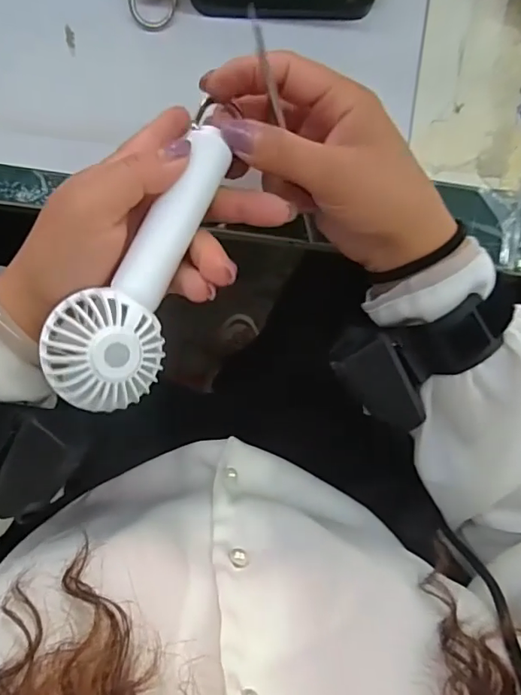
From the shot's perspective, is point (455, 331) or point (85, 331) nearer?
point (85, 331)

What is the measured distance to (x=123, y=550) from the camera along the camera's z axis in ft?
0.751

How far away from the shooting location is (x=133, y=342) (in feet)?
0.768

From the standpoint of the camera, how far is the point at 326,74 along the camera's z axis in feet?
0.863

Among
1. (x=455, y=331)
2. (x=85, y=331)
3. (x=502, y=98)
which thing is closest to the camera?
(x=85, y=331)

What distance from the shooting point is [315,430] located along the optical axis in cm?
37.8

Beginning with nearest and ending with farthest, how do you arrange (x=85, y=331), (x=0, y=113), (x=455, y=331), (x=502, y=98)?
(x=85, y=331)
(x=455, y=331)
(x=0, y=113)
(x=502, y=98)

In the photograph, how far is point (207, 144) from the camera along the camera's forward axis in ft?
0.833

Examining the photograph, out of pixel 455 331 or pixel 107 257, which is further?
pixel 455 331

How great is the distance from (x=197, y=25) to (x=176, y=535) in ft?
1.015

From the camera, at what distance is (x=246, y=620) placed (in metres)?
0.221

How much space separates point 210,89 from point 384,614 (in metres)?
0.255

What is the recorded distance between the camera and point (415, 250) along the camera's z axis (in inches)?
11.00

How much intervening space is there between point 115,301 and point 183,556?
0.416 feet

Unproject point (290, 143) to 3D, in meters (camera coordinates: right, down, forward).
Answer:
(0.012, -0.096, 0.259)

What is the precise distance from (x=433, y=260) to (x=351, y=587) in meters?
0.170

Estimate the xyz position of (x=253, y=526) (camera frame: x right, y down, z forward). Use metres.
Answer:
(-0.006, 0.101, 0.279)

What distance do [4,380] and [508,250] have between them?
0.327 m

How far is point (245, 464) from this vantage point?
348 mm

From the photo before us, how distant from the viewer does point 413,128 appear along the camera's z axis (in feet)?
1.185

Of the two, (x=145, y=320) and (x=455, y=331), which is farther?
(x=455, y=331)

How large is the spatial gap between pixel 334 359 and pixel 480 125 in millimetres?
196

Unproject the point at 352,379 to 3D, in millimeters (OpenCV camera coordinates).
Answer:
(49, 21, 303)
